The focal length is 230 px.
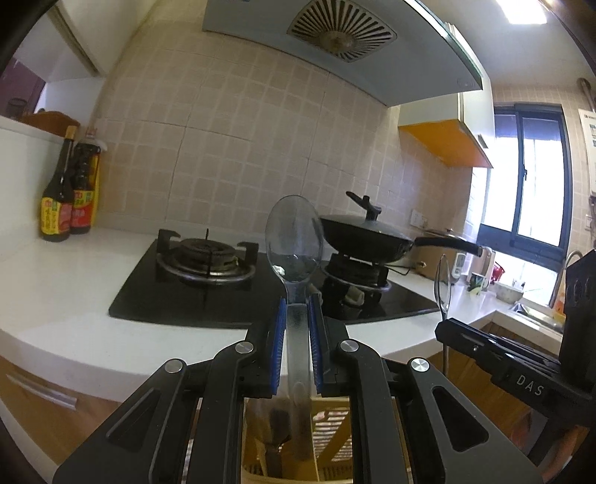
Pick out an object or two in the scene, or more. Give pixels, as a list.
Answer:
- clear spoon [294,242]
- tabletop [67,283]

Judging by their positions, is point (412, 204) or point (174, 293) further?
point (412, 204)

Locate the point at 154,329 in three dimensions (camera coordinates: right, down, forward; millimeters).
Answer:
(-165, 95, 214)

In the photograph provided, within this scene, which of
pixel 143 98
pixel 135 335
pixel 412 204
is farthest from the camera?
pixel 412 204

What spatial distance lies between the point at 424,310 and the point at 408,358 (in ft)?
0.677

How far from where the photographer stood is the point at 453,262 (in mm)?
897

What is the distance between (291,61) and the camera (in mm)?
667

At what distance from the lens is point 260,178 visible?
0.746m

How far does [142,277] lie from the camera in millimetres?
319

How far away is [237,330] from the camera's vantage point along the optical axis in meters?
0.269

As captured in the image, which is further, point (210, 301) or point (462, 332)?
point (210, 301)

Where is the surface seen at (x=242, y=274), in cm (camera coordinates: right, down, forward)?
(-11.1, 5.6, 44.7)

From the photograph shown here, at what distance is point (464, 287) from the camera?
965 millimetres

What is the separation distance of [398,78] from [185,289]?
98.7cm

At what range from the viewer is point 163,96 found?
52.8 cm

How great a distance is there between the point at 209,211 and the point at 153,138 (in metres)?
0.317

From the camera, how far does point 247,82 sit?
0.633m

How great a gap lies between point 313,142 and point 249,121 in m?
0.251
